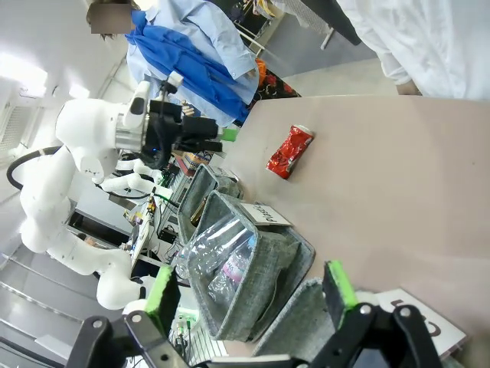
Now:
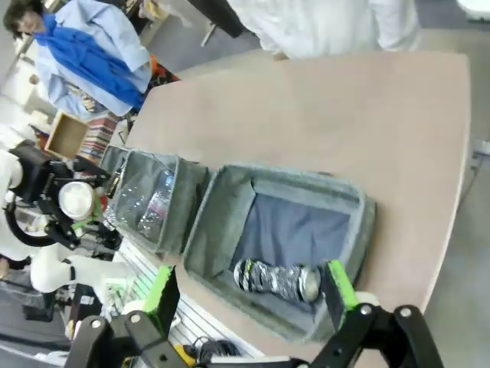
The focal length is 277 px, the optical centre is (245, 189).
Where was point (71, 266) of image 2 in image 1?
[142, 286]
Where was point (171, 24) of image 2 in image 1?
[288, 24]
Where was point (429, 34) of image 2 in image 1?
out of view
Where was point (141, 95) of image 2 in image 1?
[246, 106]
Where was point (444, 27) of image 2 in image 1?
out of view
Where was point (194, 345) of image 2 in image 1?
out of view
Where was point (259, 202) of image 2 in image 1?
hidden
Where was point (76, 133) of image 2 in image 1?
hidden
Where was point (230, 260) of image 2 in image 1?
out of view
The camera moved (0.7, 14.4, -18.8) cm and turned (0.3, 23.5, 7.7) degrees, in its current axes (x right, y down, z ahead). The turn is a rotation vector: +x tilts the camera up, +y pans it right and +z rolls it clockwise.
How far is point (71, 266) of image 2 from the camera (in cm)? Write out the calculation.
In image 1: (142, 286)
Lens distortion: too large to triangulate
Depth by eye ≈ 88.3 cm
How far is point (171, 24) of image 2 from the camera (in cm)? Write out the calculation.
In image 1: (288, 24)
Lens distortion: too large to triangulate
Depth by eye ≈ 411.9 cm
